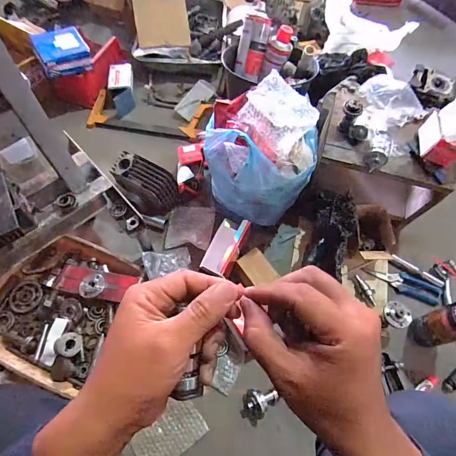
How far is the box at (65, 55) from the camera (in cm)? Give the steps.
Opposite edges: (37, 57), (89, 46)
Physical size across the line of sight ≈ 14.7 cm
Apparent size = √((89 − 37)² + (57 − 46)²) = 53 px
Focal length ≈ 330 px
Depth = focal length × physical size ÷ apparent size = 330 × 14.7 ÷ 53 = 91.5 cm
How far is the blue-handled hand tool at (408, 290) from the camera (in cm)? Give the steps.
Opposite edges: (365, 271), (441, 304)
Physical size across the line of sight ≈ 19.7 cm
Apparent size = √((441 − 365)² + (304 − 271)²) = 83 px
Depth = focal length × physical size ÷ apparent size = 330 × 19.7 ÷ 83 = 78.3 cm
